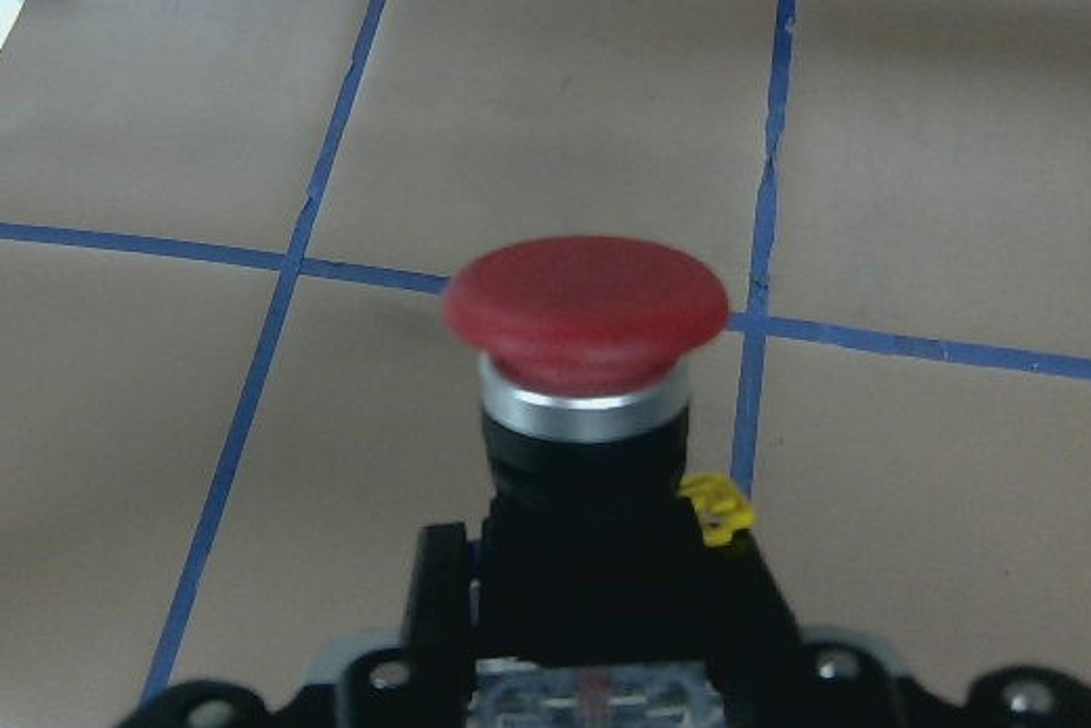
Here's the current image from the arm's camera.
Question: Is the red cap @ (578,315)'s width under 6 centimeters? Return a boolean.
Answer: True

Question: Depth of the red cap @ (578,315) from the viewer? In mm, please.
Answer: The depth is 125 millimeters.

